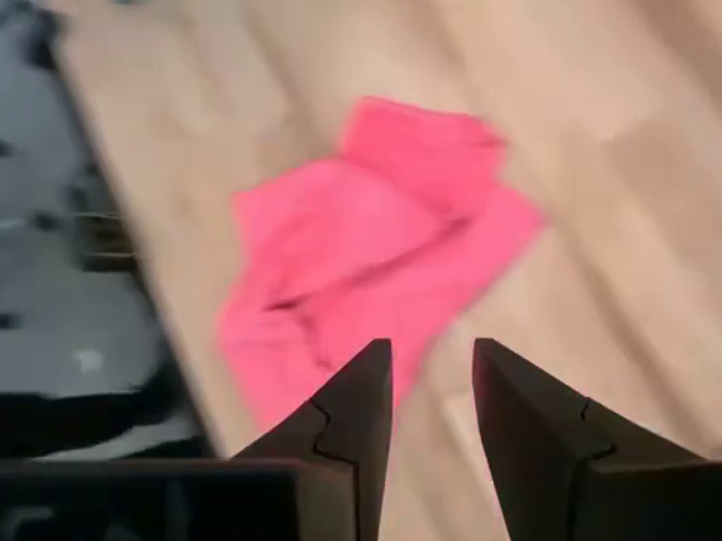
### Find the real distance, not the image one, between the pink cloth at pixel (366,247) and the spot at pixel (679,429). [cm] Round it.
24 centimetres

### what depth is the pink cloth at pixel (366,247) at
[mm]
362 millimetres

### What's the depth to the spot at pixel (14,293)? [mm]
1861 millimetres

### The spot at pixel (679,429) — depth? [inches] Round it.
12 inches

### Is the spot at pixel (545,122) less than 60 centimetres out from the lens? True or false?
true

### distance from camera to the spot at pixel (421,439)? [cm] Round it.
36 centimetres

